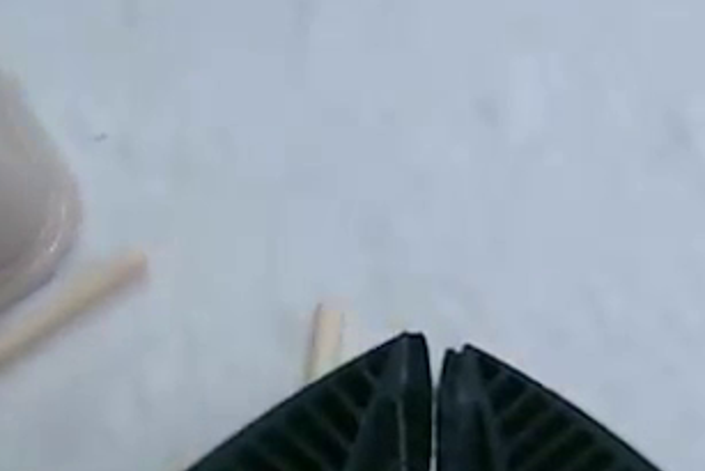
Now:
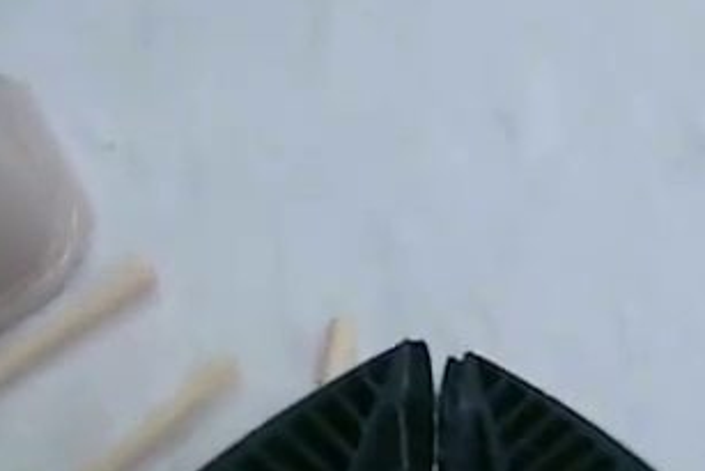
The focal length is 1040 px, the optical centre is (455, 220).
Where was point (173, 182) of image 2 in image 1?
[160, 171]
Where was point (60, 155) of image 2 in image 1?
[47, 144]
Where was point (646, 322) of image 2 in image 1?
[629, 309]
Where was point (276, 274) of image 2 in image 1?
[265, 262]
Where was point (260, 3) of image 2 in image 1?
out of view
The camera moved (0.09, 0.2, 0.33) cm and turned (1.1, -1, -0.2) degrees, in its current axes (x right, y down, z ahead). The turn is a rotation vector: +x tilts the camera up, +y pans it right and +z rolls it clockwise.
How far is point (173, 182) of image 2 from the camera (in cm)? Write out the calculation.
Match in image 1: (160, 171)
Lens distortion: small
Corrected for the turn = (160, 171) rotated by (-1.1, 1, 0.2) degrees = (180, 190)
Parallax in y = 190 − 182 = 8 px, too small to triangulate
Depth ≈ 25.6 cm
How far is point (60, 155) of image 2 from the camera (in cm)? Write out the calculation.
Match in image 1: (47, 144)
Lens distortion: small
Corrected for the turn = (47, 144) rotated by (-1.1, 1, 0.2) degrees = (69, 163)
Parallax in x = 69 − 60 = 9 px, too small to triangulate
Depth ≈ 26.5 cm
